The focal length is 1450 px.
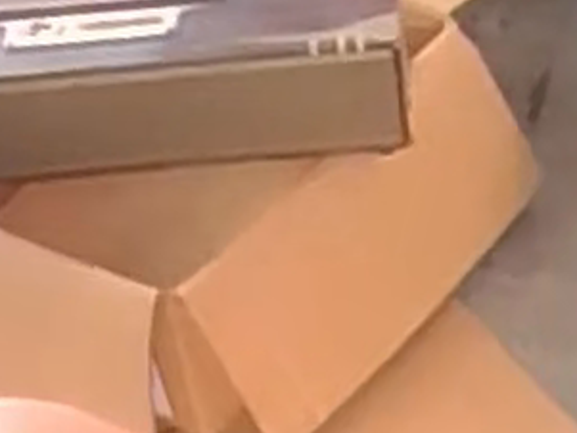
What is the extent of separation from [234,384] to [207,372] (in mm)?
24

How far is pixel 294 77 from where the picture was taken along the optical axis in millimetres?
890

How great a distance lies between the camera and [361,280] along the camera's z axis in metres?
0.95

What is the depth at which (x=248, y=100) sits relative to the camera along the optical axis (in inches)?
35.50

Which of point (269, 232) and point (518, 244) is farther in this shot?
point (518, 244)

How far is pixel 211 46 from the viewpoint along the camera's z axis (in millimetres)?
889

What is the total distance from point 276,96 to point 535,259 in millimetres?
233

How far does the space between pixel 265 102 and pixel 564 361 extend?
255 millimetres

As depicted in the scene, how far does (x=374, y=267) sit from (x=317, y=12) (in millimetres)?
171

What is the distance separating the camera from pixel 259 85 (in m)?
0.90

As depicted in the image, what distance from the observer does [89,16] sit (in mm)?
926

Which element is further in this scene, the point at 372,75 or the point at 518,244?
the point at 518,244

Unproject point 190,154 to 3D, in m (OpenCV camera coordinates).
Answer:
(-0.061, -0.039, 0.925)

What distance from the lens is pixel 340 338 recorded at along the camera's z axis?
3.086ft

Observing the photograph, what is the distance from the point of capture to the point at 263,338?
0.91 meters

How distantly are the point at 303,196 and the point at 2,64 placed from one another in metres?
0.20

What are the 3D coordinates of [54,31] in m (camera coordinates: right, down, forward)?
(-0.145, -0.115, 0.923)

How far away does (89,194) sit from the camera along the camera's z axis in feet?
3.12

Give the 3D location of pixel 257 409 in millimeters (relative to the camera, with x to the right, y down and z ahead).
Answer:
(-19, 121, 914)

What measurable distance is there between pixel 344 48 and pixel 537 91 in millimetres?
304
